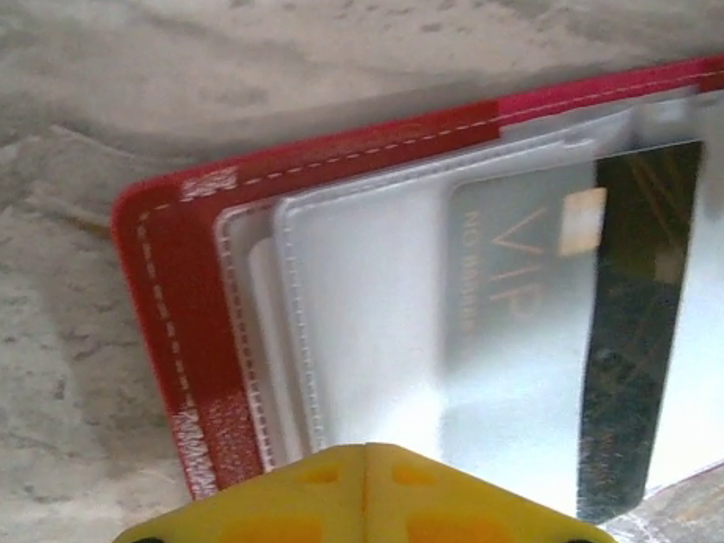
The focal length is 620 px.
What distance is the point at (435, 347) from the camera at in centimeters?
10.4 cm
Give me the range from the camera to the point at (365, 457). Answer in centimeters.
8.4 cm
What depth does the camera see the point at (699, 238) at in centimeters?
12.2 cm
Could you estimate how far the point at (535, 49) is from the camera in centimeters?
9.7 cm
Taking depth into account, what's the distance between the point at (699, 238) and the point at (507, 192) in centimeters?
4.9 cm
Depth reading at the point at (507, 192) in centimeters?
9.9 cm
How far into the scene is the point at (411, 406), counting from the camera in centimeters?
10.8 cm
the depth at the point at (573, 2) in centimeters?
9.6 cm
